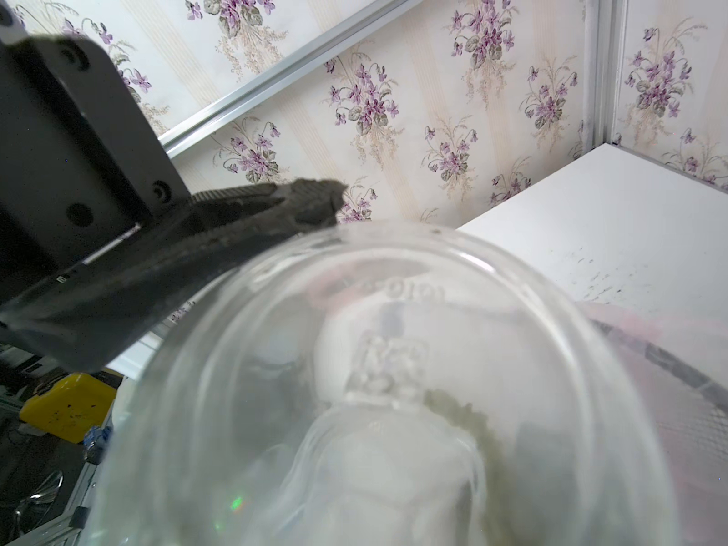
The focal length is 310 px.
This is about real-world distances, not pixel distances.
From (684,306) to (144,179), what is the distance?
0.559 metres

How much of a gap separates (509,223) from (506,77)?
0.833 feet

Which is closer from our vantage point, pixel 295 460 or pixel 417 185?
pixel 295 460

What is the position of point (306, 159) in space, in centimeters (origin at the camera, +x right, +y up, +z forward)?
(-10.2, 19.4, 57.5)

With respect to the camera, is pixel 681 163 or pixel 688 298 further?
pixel 681 163

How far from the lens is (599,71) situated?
1.809 feet

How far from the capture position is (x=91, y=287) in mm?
85

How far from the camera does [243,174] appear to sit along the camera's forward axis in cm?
57.1

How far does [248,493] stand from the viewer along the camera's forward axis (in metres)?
0.076

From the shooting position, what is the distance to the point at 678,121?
1.566ft

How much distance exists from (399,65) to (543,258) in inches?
15.51

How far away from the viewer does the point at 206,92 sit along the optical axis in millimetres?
492

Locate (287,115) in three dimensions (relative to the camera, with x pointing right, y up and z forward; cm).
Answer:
(-12.5, 24.7, 52.7)

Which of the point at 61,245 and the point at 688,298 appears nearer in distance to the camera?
the point at 61,245

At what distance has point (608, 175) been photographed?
55.0cm

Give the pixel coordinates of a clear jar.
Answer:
(398,378)

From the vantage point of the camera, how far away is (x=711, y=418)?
11.6 cm

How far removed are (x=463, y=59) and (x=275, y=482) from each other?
0.624 meters
